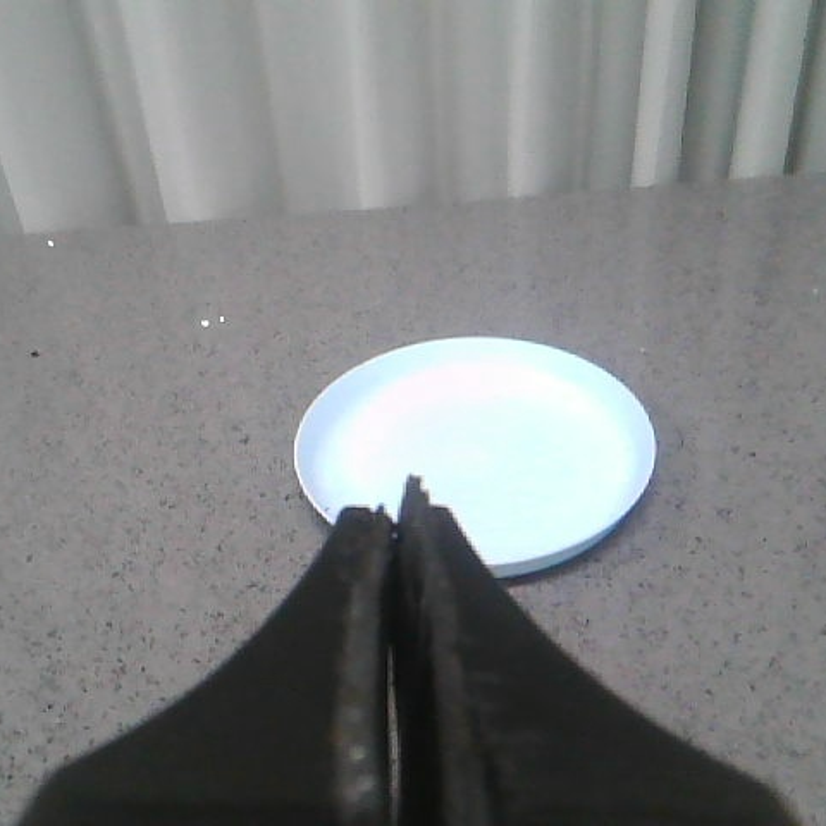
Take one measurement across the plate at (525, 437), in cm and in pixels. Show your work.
True size ≈ 18.2 cm
Edge pixels: (318, 395), (637, 497)
Size in pixels = √((637 - 318)² + (497 - 395)²) = 335 px
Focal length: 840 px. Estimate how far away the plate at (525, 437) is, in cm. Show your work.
Distance from the camera = focal length × true size / size in pixels = 840 × 18.2 / 335 = 45.6 cm
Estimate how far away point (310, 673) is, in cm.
7.5
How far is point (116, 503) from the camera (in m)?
0.45
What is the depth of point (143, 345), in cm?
57.9
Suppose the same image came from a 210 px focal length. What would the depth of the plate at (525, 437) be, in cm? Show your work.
Distance from the camera = focal length × true size / size in pixels = 210 × 18.2 / 335 = 11.4 cm
